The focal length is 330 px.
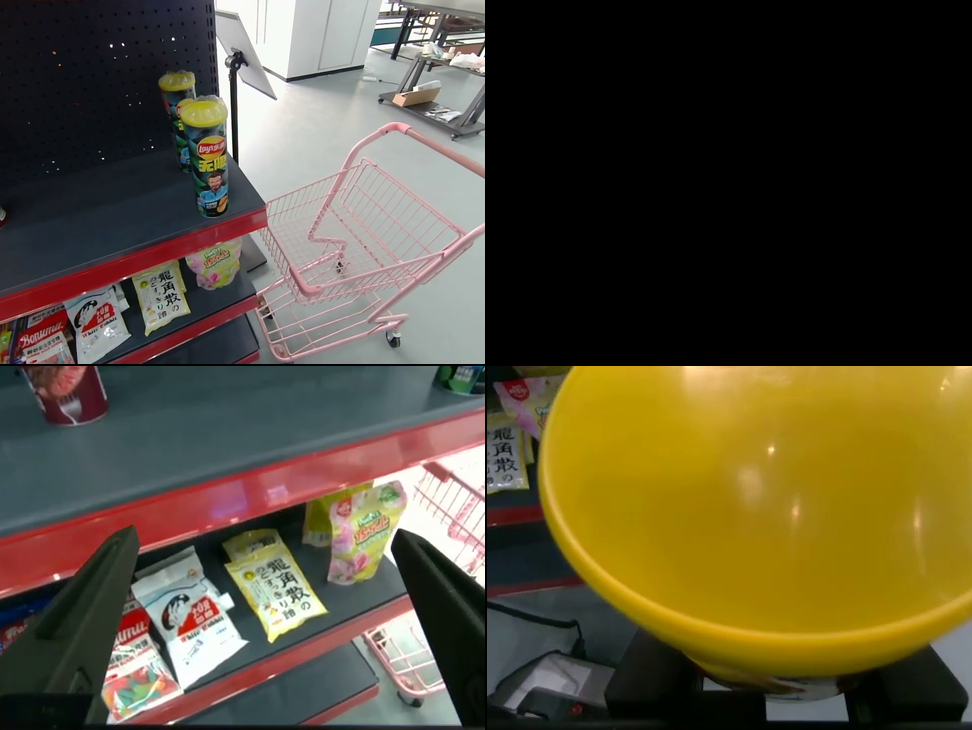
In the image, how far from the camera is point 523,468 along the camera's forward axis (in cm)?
73.3

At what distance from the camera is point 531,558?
1.090 metres

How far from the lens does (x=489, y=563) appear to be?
1.080m

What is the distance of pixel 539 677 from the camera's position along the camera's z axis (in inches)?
33.74

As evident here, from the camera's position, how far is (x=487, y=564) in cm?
108.0

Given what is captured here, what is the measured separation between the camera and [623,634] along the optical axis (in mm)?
1134

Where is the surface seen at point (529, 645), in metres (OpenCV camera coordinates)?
(-0.638, 0.312, 1.080)

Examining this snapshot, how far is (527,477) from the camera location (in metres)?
0.737

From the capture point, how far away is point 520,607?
1128 mm

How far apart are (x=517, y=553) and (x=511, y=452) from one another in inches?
18.65

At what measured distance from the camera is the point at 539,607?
1139 mm

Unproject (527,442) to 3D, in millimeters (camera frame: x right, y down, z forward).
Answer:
(-452, -237, 756)

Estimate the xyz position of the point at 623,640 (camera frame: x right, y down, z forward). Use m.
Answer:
(-0.357, 0.310, 1.127)
